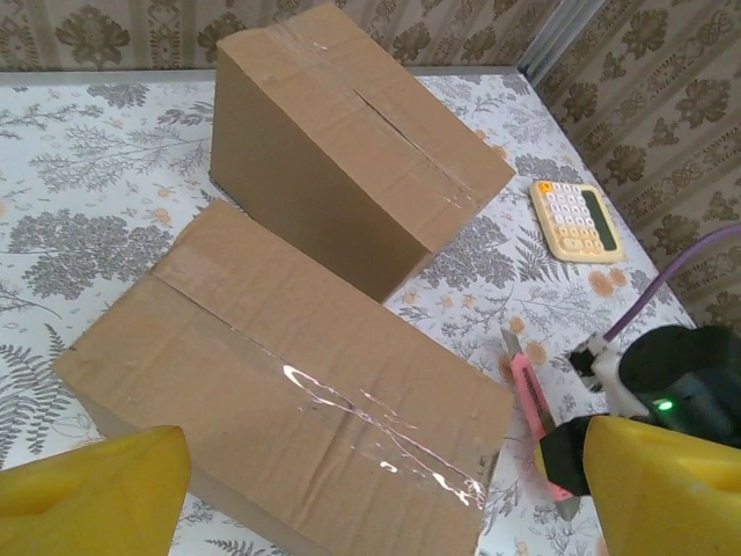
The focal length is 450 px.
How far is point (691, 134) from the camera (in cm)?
66.1
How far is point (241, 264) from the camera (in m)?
0.266
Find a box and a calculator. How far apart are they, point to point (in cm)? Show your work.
Box: at (343, 434), depth ~ 24.4 cm
Calculator: at (572, 213), depth ~ 63.9 cm
Difference in the image plane ~ 34.7 cm
Depth difference = 63.9 - 24.4 = 39.5 cm
Straight-line distance = sqrt(difference in the image plane**2 + depth difference**2) = sqrt(34.7**2 + 39.5**2) = 52.6 cm
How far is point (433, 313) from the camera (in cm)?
50.3
